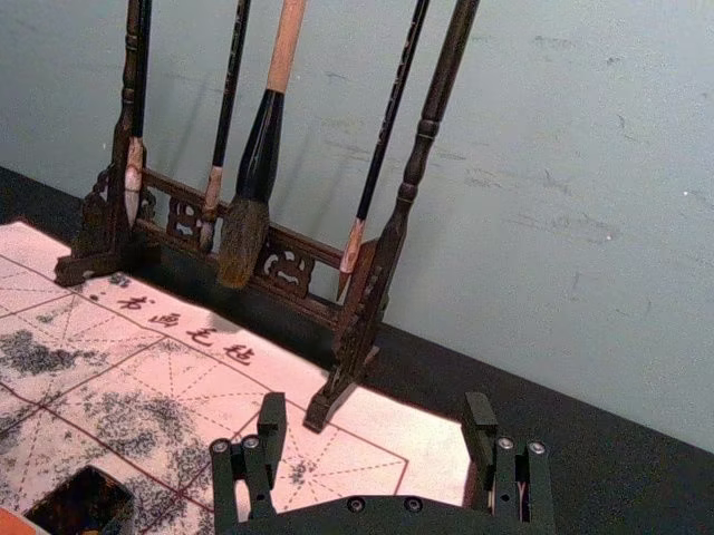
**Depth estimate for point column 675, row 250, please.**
35.7 cm.

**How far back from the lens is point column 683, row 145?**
33.7 cm.

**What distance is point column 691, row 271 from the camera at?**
35.8 cm.

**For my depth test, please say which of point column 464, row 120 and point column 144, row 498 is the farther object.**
Point column 464, row 120.

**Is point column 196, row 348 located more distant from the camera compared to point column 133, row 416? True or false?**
True.

